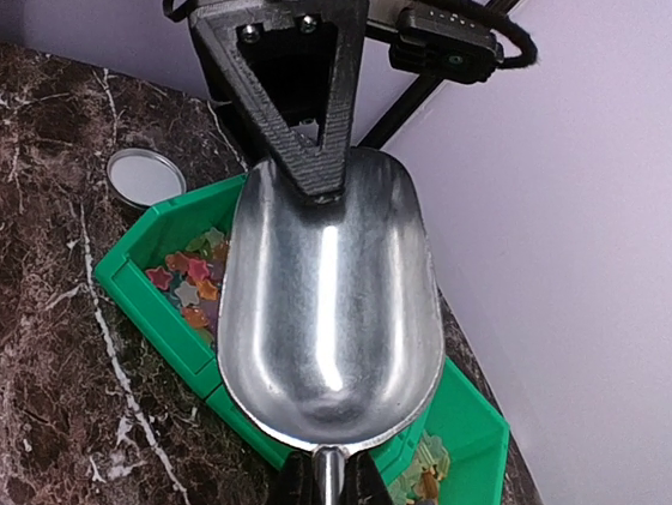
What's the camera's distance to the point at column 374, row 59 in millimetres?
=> 689 millimetres
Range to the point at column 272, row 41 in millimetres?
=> 138 millimetres
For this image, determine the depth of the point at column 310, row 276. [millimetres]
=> 127 millimetres
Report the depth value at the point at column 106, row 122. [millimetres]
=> 392 millimetres
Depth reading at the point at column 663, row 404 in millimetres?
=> 394 millimetres
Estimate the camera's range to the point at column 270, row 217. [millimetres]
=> 135 millimetres
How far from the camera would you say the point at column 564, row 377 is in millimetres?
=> 506 millimetres
